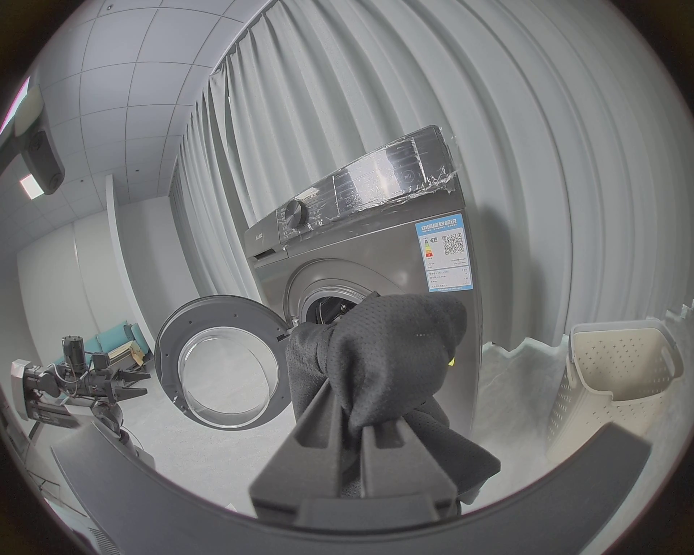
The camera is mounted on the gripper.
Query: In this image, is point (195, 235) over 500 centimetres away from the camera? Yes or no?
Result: No.
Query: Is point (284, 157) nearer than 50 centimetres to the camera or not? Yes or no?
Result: No.
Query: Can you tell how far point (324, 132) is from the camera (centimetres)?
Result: Point (324, 132) appears at a camera distance of 87.5 centimetres.
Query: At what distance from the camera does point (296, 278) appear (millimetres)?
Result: The z-distance from the camera to point (296, 278) is 484 millimetres.
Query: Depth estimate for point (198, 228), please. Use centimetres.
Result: In this image, the depth of point (198, 228) is roughly 206.5 centimetres.
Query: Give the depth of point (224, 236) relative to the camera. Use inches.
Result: Point (224, 236) has a depth from the camera of 64.4 inches.
